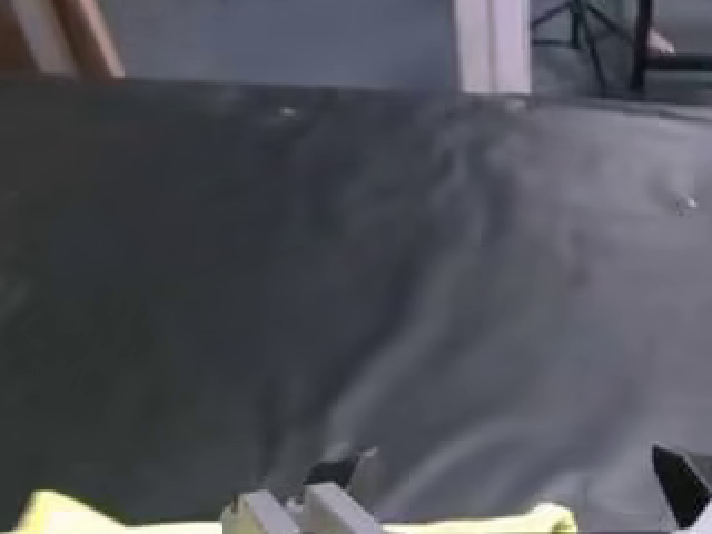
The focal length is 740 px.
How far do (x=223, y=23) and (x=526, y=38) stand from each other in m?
2.25

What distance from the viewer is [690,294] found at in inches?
13.38

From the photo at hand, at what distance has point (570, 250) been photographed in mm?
380

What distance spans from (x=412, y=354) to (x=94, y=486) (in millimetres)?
141

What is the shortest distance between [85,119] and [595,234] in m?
0.39

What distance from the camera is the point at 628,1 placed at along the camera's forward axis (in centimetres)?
266.8

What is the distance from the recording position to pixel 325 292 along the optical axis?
38.5cm

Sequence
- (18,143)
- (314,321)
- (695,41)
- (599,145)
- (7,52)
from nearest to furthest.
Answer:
1. (314,321)
2. (599,145)
3. (18,143)
4. (7,52)
5. (695,41)

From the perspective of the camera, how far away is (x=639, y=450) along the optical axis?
27.7cm

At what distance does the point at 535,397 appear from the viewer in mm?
307

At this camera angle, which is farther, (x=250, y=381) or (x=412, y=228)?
(x=412, y=228)

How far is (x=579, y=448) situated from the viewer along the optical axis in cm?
28.3

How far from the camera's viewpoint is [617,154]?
0.45 metres

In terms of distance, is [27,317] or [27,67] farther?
[27,67]

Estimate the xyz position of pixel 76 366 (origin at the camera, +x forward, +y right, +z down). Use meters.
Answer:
(0.371, -0.129, 0.047)

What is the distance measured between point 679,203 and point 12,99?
0.51m

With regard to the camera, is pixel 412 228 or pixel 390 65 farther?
pixel 390 65

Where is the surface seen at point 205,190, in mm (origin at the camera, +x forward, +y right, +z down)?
(479, -90, -47)

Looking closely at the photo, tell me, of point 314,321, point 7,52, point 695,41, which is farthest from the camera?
point 695,41

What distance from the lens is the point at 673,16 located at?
2577mm

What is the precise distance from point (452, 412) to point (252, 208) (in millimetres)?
203

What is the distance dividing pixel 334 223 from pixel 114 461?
0.18 metres

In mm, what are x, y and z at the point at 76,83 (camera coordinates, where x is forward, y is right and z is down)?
(632, -217, -145)
